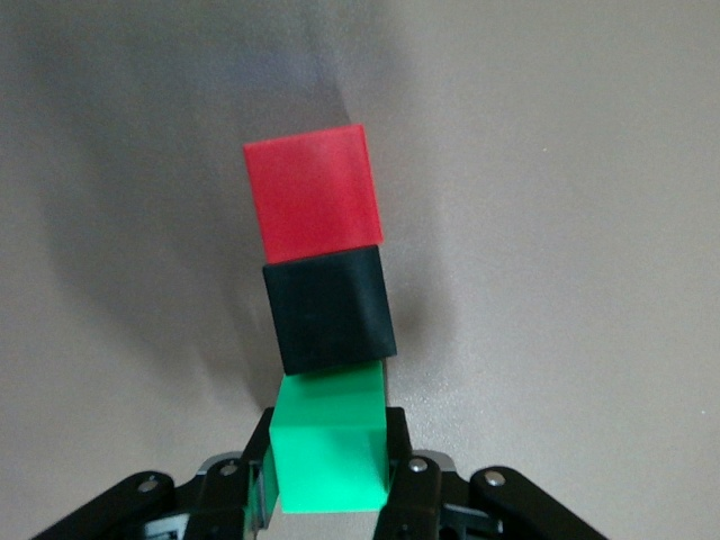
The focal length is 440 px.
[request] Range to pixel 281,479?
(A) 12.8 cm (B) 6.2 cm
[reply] A
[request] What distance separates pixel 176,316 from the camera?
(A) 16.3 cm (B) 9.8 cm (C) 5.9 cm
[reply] A
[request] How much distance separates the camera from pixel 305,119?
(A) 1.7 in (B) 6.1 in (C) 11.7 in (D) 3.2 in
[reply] B
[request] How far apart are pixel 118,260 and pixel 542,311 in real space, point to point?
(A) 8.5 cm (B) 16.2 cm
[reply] B
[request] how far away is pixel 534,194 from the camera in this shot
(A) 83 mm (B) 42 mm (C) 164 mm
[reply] C
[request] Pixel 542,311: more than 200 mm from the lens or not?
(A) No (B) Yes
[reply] A
